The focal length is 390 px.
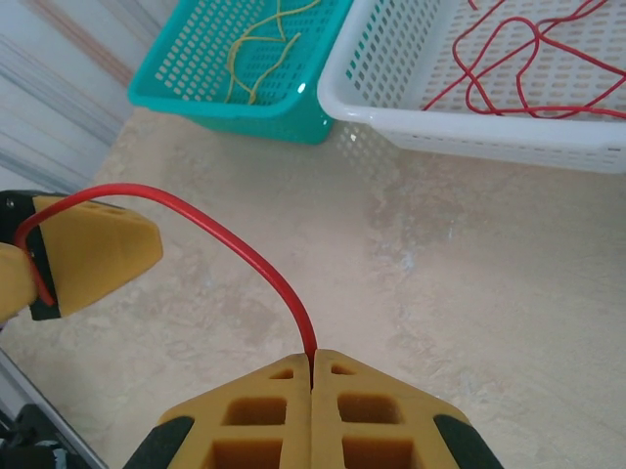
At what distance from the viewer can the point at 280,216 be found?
420mm

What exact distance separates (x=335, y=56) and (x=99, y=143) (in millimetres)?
537

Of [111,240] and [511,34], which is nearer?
[111,240]

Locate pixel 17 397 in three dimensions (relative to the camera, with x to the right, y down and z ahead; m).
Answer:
(-0.382, 0.215, 0.498)

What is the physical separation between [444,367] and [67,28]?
2.343 ft

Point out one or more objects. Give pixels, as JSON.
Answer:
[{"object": "thin red cable", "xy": [245, 250]}]

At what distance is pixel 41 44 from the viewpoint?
0.579 m

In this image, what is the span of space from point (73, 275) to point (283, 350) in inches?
8.61

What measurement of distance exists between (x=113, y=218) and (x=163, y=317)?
0.978 ft

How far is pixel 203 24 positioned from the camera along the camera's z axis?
50.8cm

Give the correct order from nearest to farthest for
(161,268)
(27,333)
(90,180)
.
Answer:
(161,268) < (27,333) < (90,180)

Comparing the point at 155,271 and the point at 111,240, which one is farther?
the point at 155,271

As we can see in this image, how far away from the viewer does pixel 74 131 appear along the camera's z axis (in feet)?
2.118

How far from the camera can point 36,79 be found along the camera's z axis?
586 mm

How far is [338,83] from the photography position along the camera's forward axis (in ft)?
1.045

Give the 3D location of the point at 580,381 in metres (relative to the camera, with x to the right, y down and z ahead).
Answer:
(0.180, 0.100, 0.255)

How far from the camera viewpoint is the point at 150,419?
15.57 inches

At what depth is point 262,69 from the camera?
1.721ft
